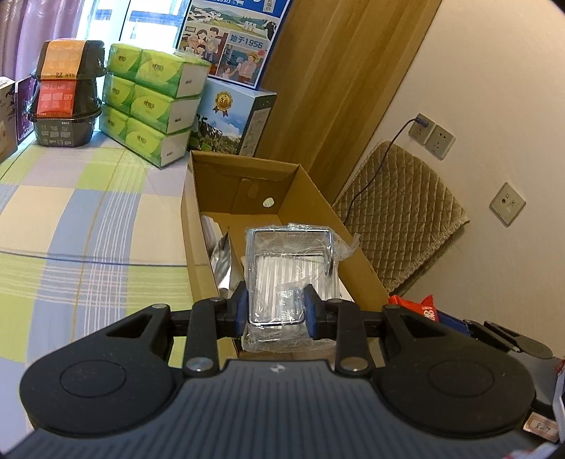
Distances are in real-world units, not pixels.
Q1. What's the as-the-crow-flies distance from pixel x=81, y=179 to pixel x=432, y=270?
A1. That's roughly 95.7 centimetres.

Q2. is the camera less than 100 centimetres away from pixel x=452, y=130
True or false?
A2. True.

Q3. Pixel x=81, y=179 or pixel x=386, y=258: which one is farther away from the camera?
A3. Pixel x=386, y=258, I'd say.

